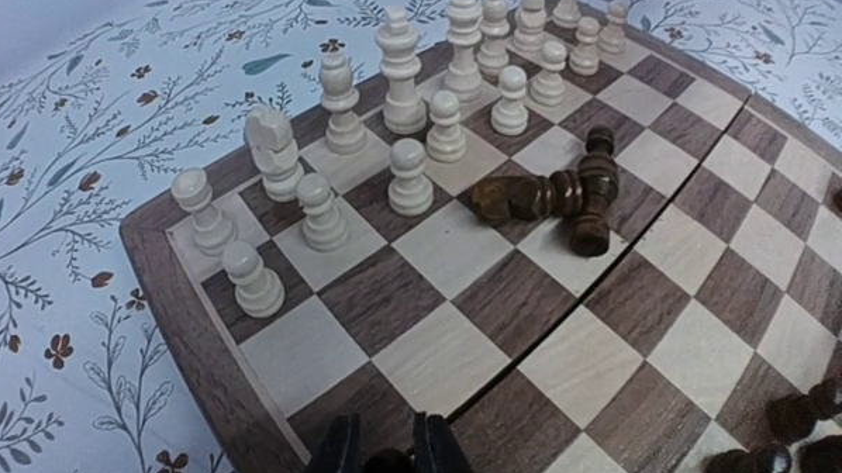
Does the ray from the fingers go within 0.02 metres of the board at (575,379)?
no

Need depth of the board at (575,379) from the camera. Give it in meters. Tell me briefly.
Relative to the camera, the board at (575,379) sits at a depth of 0.125 metres.

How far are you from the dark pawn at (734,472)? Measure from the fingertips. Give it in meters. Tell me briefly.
Measured from the fingertips, the dark pawn at (734,472) is 0.094 metres away.

